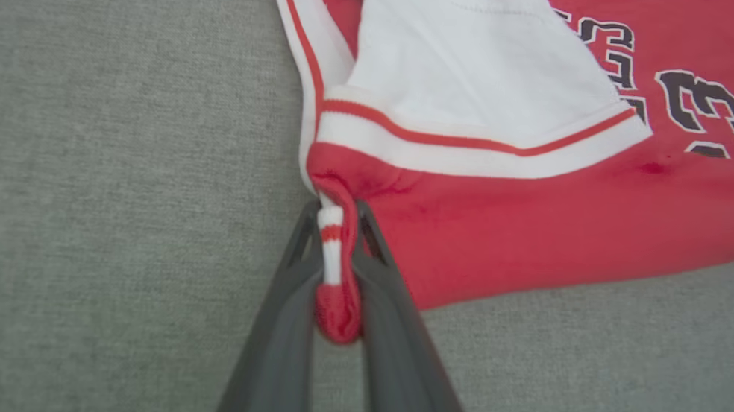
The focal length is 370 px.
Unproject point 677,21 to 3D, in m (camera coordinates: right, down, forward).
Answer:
(0.213, -0.127, 0.246)

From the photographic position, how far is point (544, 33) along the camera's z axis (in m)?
0.172

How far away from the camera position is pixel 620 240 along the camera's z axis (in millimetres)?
162

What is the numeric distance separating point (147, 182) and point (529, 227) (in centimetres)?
14.5

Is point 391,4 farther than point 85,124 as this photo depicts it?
Yes

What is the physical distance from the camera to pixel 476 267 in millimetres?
140

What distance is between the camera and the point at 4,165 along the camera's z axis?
10.7cm

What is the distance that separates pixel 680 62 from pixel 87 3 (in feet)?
1.064

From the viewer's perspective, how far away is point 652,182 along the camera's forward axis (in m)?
0.179

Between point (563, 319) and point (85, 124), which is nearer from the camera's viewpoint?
point (85, 124)

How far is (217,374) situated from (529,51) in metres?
0.183

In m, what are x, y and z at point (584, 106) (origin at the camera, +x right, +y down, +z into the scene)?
(0.098, -0.045, 0.167)

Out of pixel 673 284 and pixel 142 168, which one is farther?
pixel 673 284

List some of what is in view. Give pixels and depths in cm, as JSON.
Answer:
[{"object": "garment", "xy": [541, 226], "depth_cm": 15.4}]

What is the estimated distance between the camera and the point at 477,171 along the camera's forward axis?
0.140 metres

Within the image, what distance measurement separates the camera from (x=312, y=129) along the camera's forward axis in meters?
0.128

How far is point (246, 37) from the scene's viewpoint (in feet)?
0.472

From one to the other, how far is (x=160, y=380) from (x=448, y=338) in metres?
0.094
